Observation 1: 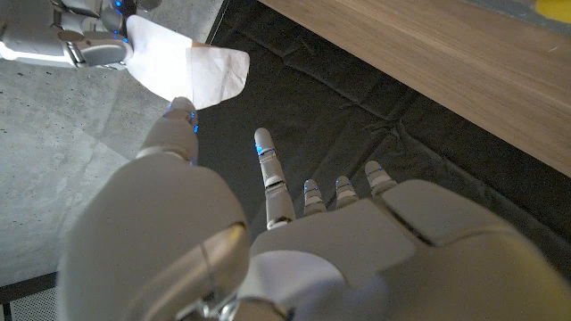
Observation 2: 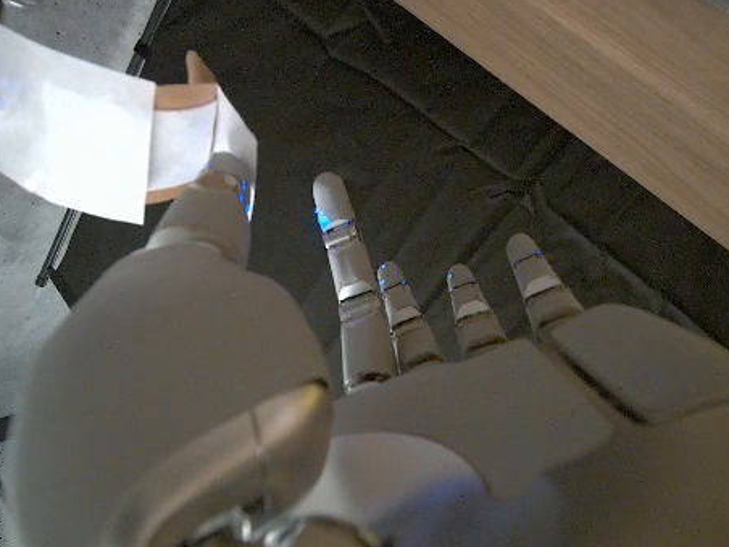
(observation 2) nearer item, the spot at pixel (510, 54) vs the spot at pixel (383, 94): The spot at pixel (510, 54)
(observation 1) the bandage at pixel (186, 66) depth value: 14.2 centimetres
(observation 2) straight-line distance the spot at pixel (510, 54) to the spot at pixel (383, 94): 22.7 centimetres
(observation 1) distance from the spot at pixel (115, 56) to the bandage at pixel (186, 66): 5.1 centimetres
